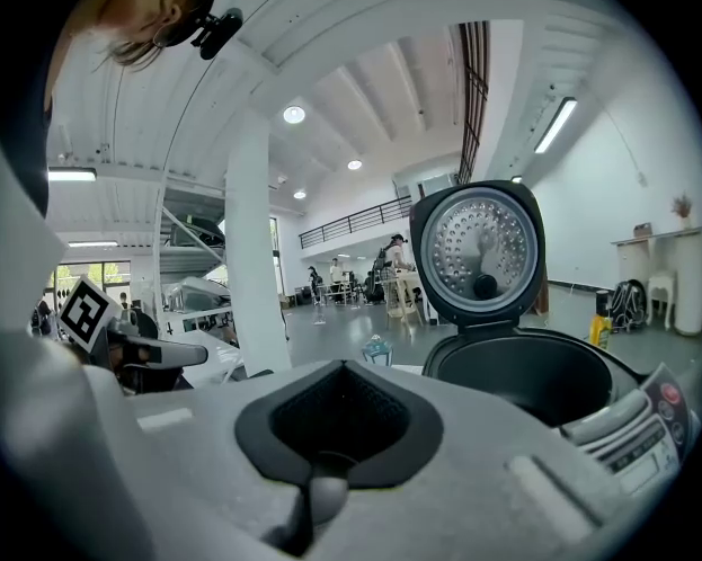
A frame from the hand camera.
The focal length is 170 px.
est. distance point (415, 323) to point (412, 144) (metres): 5.98
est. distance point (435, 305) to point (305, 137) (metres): 5.89
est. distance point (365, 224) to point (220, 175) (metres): 5.22
